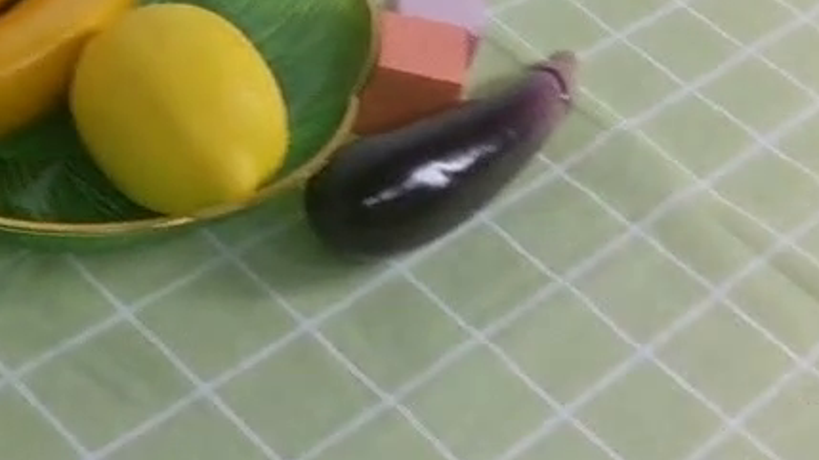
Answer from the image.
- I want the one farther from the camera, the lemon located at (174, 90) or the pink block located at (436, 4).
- The pink block
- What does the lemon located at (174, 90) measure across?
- 6.4 cm
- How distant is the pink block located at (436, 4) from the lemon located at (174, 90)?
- 13.3 cm
